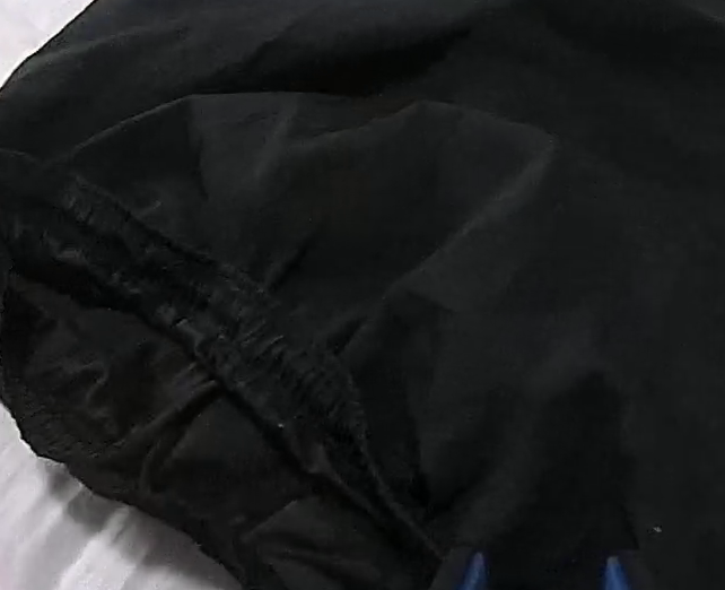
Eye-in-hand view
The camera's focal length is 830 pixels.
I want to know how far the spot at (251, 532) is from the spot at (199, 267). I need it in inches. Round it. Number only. 3
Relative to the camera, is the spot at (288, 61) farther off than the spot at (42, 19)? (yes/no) No
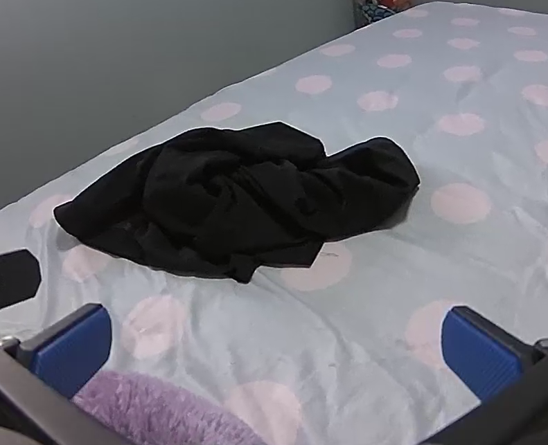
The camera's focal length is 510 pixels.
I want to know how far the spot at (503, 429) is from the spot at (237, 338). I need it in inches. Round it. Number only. 16
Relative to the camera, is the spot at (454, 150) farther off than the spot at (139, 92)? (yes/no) No
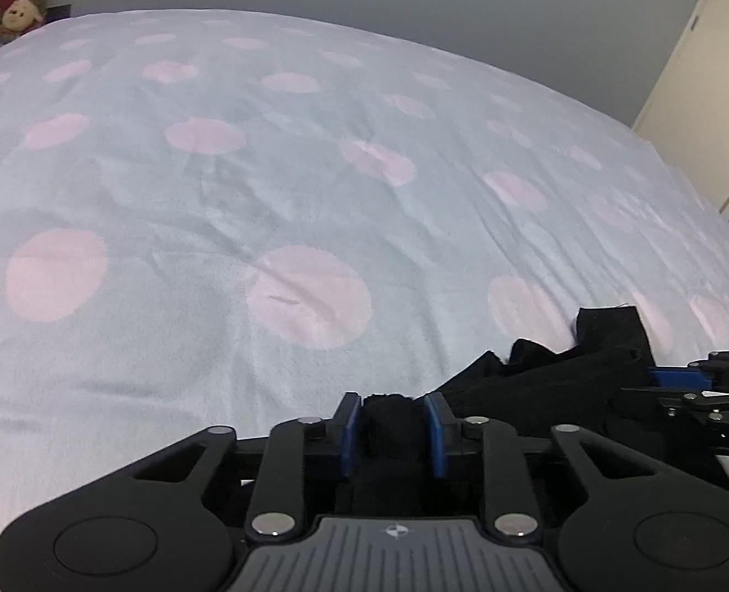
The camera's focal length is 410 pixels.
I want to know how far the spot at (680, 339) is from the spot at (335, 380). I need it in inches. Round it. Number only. 13
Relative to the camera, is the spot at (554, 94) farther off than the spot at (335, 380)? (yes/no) Yes
